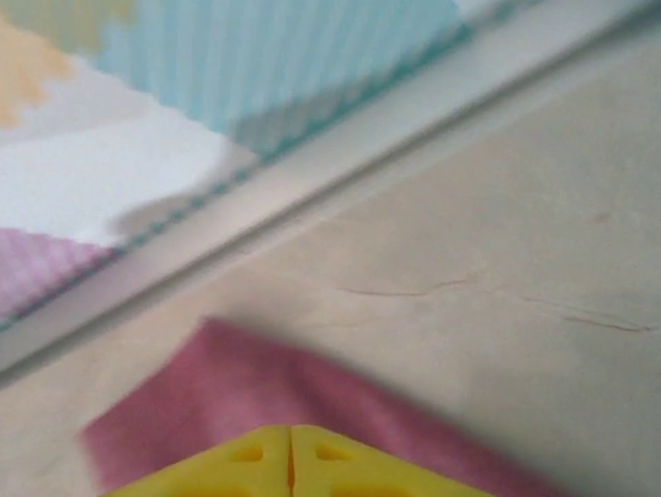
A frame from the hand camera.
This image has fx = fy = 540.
> What depth would a depth sensor at the camera report for the spot at (366, 457)?
Roughly 7.7 centimetres
> Note to self: check how much farther the spot at (28, 488) is from the camera than the spot at (41, 39).
Roughly 10.7 centimetres
> Depth to the spot at (557, 203), please.
Roughly 15.6 centimetres
> camera distance: the spot at (412, 43) less than the spot at (181, 249)? (Y/N)
Y
> What distance is the spot at (484, 260) from the camera at?
Roughly 16.3 centimetres
> If you measured straight from the spot at (28, 488) to the spot at (557, 203) with a ruler, what would you get?
Roughly 24.9 centimetres
> Distance, the spot at (412, 43) to the spot at (41, 39)?
Roughly 11.4 centimetres
